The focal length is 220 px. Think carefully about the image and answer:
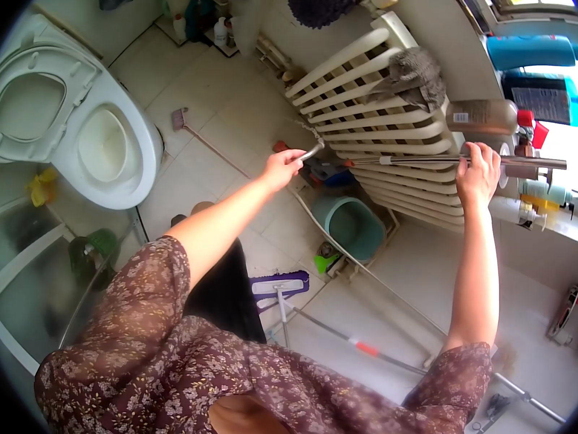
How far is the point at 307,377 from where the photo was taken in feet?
0.687

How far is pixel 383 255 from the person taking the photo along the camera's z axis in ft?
4.415

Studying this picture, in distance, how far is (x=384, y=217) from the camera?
133.4cm

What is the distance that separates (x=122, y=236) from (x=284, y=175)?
0.857 meters

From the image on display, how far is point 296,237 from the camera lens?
125.3 centimetres

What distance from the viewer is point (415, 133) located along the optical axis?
48.8cm

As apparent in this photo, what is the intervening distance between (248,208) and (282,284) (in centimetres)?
100.9

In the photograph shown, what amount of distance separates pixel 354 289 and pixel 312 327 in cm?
31.1

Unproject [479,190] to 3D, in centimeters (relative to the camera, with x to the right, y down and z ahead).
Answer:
(29.9, -3.7, 25.3)

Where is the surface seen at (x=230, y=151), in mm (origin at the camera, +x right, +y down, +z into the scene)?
(-279, -306, 994)

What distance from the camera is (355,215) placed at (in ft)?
4.043

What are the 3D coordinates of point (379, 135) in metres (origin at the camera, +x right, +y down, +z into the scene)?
(0.291, -0.261, 0.642)

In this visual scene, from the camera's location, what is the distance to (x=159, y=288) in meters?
0.191

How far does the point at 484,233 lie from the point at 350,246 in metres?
1.426

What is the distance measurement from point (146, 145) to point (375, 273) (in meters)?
1.430

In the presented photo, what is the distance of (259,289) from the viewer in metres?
1.245

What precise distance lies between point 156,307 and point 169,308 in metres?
0.018

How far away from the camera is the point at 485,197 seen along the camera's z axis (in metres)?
0.255
